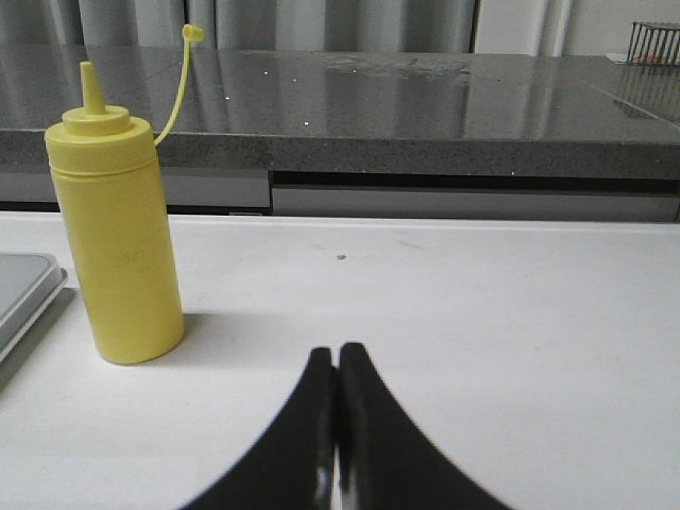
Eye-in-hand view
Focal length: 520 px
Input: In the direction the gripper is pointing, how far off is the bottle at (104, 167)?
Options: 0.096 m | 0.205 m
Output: 0.205 m
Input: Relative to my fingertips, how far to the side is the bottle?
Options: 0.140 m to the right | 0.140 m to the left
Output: 0.140 m to the left
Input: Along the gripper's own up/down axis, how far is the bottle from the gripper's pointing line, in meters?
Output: 0.004 m up
